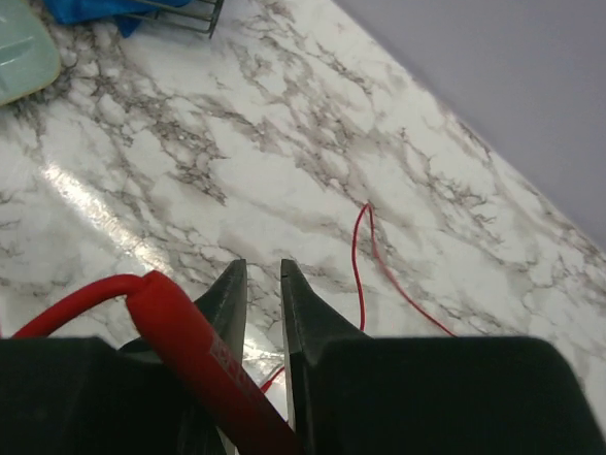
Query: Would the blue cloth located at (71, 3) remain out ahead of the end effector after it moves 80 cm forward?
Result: no
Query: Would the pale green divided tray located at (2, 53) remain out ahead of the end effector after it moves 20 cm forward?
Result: yes
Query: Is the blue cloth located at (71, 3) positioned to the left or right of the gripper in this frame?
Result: left
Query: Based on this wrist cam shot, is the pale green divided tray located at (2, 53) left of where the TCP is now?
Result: yes
